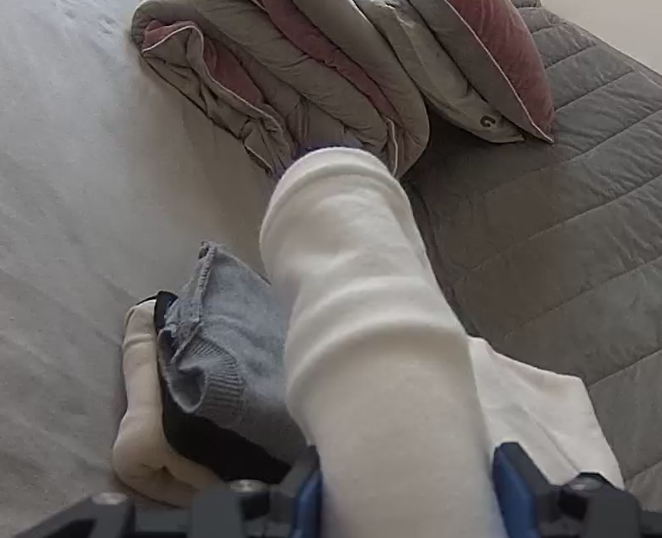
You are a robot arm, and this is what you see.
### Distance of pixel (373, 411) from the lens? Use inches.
Its depth is about 5.4 in.

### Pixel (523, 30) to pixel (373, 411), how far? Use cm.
About 100.3 cm apart.

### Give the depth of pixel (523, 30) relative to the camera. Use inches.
It's roughly 38.8 in from the lens.

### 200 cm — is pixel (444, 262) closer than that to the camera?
yes

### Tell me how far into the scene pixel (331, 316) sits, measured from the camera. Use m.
That's 0.160 m.

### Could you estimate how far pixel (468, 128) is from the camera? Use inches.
I'd say 42.8 in.

